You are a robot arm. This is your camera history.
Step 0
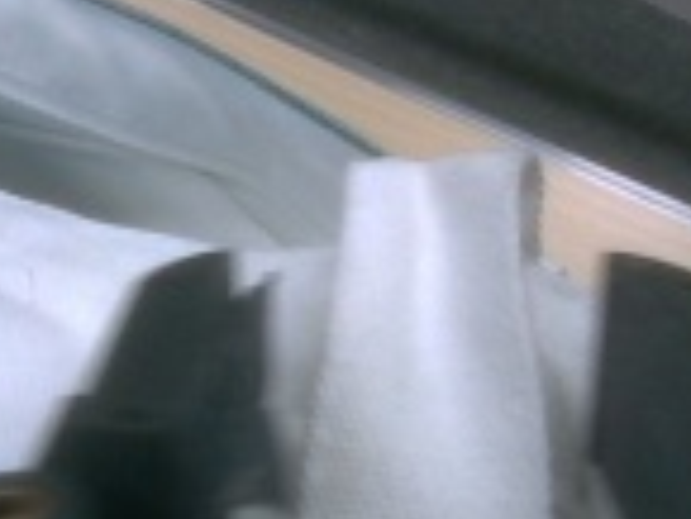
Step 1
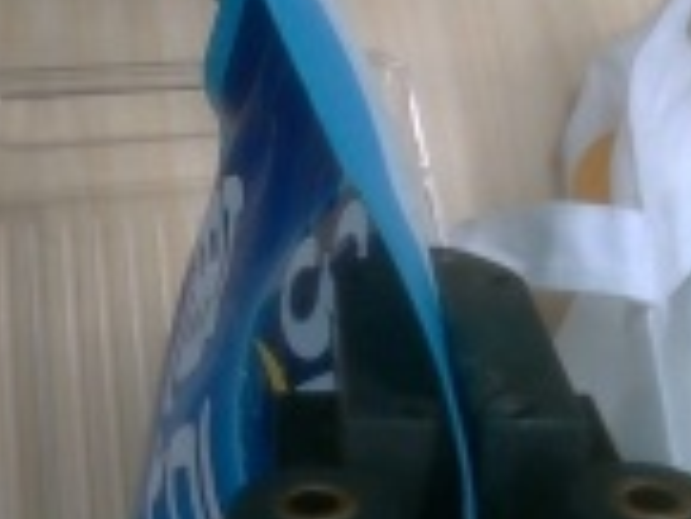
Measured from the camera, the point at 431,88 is thirty-seven centimetres away.
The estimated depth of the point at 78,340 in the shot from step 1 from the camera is thirty-three centimetres.
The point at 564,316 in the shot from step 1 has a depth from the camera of thirty-four centimetres.
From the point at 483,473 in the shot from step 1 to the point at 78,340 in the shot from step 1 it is twenty-seven centimetres.
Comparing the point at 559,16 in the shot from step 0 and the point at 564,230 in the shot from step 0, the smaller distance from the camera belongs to the point at 564,230 in the shot from step 0.
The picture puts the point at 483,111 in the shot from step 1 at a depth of thirty-seven centimetres.
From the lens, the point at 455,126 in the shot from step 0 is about forty-six centimetres away.
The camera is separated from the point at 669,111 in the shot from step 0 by one hundred thirty-five centimetres.
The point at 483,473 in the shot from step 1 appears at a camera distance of eight centimetres.
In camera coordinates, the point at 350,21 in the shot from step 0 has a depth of one hundred forty-one centimetres.
